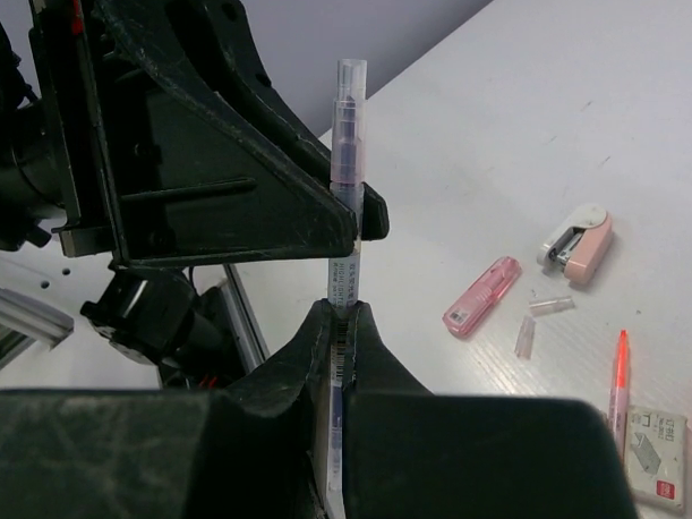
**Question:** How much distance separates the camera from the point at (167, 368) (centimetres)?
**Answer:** 53.7

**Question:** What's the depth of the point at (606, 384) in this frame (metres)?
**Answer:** 0.303

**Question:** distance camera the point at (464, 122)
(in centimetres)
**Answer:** 53.7

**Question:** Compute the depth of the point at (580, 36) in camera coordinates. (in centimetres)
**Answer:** 52.5

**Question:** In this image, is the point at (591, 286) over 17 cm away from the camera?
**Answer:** yep

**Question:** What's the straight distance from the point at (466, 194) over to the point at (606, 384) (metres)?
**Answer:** 0.235

